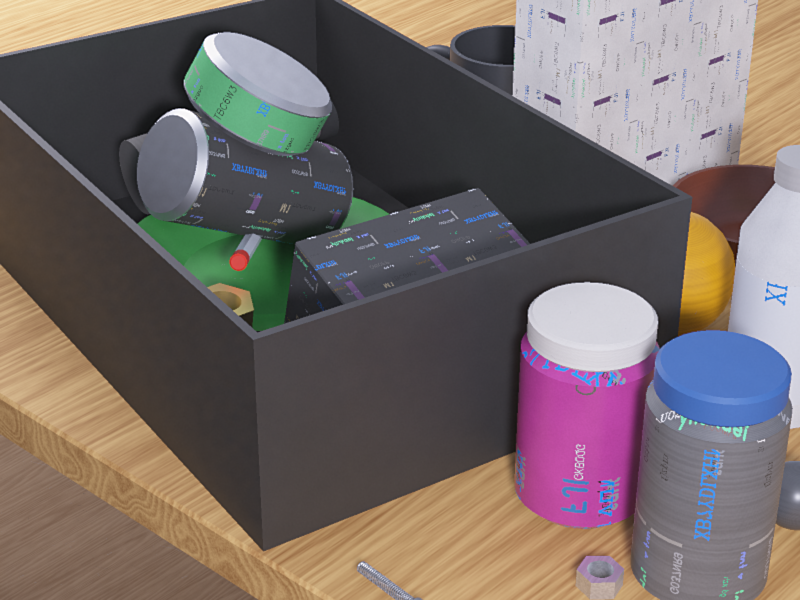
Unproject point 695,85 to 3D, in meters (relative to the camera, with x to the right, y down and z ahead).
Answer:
(0.192, -0.139, 1.071)

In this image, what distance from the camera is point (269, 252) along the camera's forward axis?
1.04 m

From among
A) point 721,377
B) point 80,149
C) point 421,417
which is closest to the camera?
point 721,377

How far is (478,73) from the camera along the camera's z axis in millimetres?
1099

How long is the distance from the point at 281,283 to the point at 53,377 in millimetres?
155

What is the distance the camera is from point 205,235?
1.05 m

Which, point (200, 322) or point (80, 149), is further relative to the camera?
point (80, 149)

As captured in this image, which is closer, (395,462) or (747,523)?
(747,523)

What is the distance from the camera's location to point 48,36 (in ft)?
4.50

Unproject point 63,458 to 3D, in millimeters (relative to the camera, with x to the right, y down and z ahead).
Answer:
(-181, 85, 887)

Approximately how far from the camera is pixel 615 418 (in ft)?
2.53

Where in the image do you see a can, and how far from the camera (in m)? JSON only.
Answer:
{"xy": [257, 94], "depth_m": 0.938}

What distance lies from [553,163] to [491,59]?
0.783ft

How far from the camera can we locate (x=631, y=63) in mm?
1020

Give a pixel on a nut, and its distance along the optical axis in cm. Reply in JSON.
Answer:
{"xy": [599, 577], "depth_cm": 77.9}

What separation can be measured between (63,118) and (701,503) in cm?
52.9

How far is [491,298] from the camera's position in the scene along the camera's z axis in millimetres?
807

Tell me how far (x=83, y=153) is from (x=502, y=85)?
0.28m

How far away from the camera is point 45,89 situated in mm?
1045
